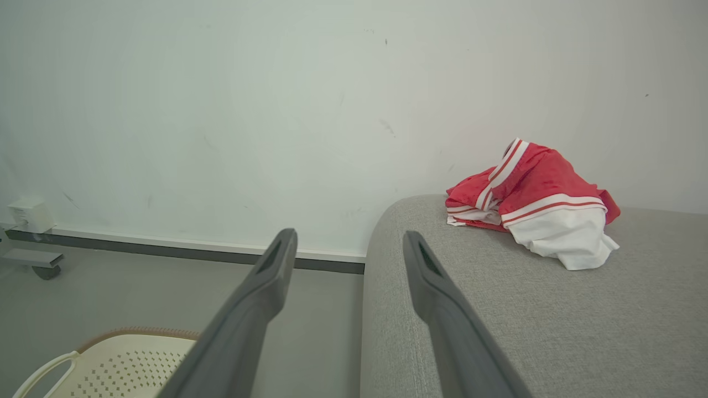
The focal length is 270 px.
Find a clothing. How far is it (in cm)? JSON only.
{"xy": [530, 193], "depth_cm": 31.9}
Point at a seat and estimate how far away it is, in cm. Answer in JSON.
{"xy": [497, 309], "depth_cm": 26.6}
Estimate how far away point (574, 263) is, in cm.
29.7
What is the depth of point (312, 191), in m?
0.702
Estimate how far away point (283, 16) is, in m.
0.519
